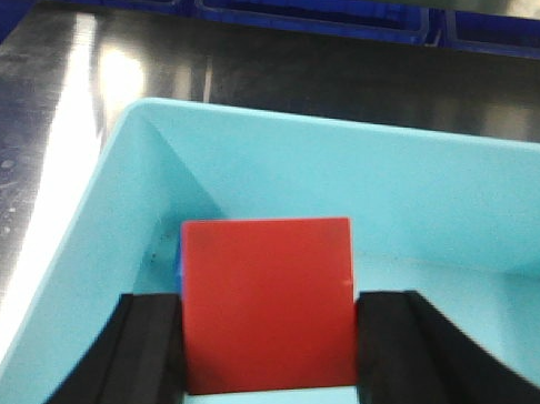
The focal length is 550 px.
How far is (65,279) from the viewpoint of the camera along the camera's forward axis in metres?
0.232

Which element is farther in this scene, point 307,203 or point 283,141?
point 307,203

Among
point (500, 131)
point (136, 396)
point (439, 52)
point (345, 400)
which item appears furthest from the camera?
point (439, 52)

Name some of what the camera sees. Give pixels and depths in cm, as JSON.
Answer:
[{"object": "teal bin", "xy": [61, 288], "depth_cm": 23.0}, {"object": "red cube", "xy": [267, 288], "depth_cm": 11.0}]

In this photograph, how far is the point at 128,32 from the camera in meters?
0.498

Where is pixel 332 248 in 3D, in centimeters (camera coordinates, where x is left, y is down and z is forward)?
(-1.3, 0.9, 11.1)

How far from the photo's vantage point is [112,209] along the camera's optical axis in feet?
0.896

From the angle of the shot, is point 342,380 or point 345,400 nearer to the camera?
point 342,380

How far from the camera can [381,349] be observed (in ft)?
0.308

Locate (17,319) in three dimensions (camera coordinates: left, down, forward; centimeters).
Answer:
(14.4, 6.6, 31.6)

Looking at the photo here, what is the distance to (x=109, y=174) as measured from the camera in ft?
0.873

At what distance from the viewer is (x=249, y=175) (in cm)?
31.6

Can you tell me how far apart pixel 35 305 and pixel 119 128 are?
3.97 inches

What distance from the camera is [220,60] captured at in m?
0.478

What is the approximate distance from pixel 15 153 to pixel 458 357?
38.0cm

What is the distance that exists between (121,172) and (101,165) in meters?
0.023

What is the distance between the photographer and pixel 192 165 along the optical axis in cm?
31.6

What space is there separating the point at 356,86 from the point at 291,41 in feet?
0.264
